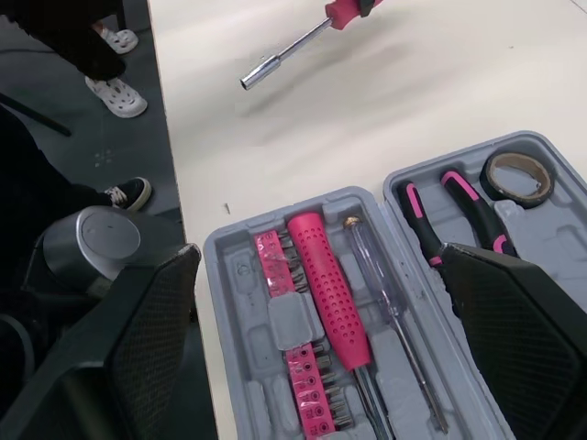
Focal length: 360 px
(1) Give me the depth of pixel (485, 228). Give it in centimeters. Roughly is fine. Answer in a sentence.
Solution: Looking through the camera, pixel (485, 228) is about 22 centimeters away.
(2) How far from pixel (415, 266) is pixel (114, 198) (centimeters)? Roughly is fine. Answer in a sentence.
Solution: Taking depth into account, pixel (114, 198) and pixel (415, 266) are 110 centimeters apart.
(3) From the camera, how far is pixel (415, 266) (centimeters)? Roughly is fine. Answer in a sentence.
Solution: Seen from the camera, pixel (415, 266) lies at a depth of 22 centimeters.
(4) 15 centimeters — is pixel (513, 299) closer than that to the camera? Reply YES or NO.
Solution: YES
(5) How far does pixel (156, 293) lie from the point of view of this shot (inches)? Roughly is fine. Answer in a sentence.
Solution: Looking through the camera, pixel (156, 293) is about 3 inches away.
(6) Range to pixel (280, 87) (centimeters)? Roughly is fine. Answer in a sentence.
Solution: Pixel (280, 87) is at a depth of 33 centimeters.
